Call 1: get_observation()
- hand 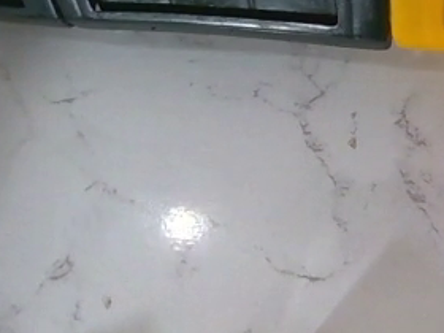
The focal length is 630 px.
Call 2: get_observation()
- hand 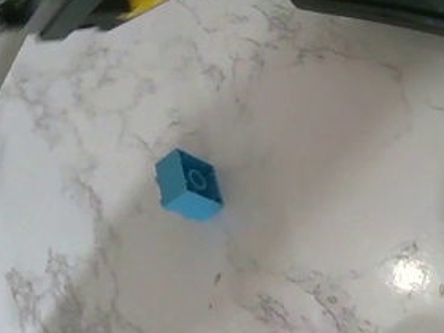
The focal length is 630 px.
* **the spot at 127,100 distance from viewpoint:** 47.2 centimetres
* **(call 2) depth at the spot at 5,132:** 58.4 centimetres
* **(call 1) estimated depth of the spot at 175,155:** 24.8 centimetres
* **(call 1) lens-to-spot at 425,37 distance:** 17.9 centimetres
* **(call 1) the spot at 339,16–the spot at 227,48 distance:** 6.5 centimetres
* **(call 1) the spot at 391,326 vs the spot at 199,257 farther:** the spot at 199,257
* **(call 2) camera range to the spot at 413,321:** 26.7 centimetres
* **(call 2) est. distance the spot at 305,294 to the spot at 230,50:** 17.7 centimetres
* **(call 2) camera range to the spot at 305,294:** 31.1 centimetres
